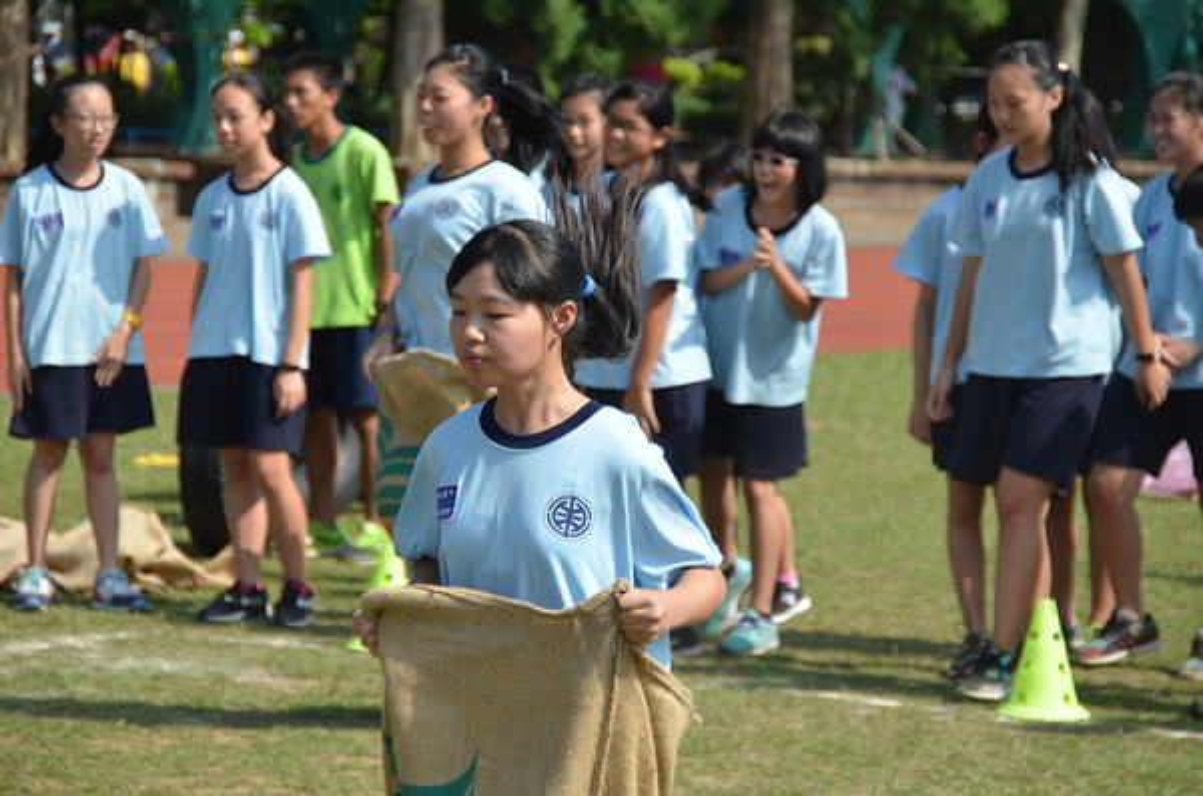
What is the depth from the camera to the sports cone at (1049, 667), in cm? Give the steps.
Edges: (1045, 597), (1044, 721)
Real size across the line of sight ~ 38.5 cm
Size in pixels = sqrt((1045 - 1044)**2 + (721 - 597)**2) = 124 px
Focal length ~ 2750 px
Distance from the camera = focal length * real size / size in pixels = 2750 * 38.5 / 124 = 853.8 cm
